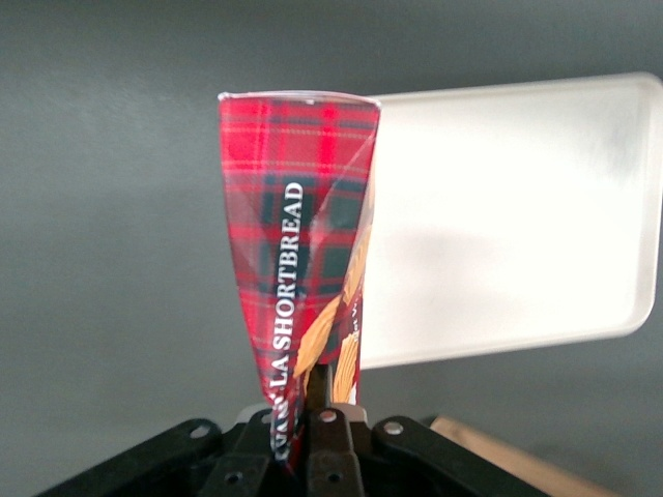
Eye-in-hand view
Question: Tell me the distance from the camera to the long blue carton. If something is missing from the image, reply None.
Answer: None

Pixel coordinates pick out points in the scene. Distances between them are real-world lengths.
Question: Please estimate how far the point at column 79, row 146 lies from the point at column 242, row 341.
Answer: 23.7cm

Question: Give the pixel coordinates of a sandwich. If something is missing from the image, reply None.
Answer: None

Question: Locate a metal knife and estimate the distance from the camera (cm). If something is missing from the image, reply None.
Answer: None

